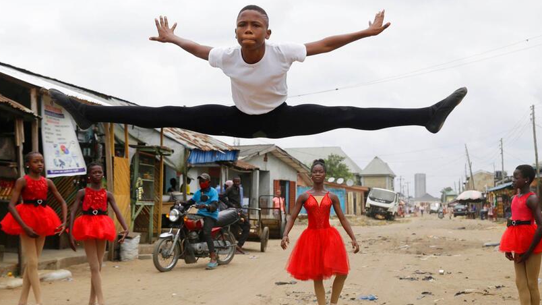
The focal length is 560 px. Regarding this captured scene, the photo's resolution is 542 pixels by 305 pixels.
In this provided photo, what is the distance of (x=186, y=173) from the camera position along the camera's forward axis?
18.2 meters

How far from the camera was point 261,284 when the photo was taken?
9361mm

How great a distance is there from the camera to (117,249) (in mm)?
12602

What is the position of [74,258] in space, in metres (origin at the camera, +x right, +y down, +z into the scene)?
(-4.01, 2.15, 11.31)

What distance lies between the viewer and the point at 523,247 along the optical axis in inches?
241

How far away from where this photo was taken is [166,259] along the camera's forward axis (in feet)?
36.1

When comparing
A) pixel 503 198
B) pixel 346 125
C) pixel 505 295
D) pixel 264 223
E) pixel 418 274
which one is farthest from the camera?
pixel 503 198

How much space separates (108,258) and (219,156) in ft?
23.3

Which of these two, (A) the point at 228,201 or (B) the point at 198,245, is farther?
(A) the point at 228,201

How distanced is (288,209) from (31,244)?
97.7 feet

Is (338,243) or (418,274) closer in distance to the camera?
(338,243)

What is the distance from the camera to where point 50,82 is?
11531mm

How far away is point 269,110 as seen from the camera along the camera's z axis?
362 centimetres

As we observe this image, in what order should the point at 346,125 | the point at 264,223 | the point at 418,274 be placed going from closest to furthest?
the point at 346,125 → the point at 418,274 → the point at 264,223

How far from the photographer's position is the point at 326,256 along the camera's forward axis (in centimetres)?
654

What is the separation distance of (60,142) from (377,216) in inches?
1457

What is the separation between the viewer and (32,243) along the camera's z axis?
21.6 ft

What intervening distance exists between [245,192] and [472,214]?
3703 cm

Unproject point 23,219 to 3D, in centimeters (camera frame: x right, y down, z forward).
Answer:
(-295, 80, 660)

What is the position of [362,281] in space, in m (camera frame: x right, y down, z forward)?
(1.59, 2.25, 9.80)

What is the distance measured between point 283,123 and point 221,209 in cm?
953

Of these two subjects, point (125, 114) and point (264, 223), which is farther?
point (264, 223)

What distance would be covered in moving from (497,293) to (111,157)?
810cm
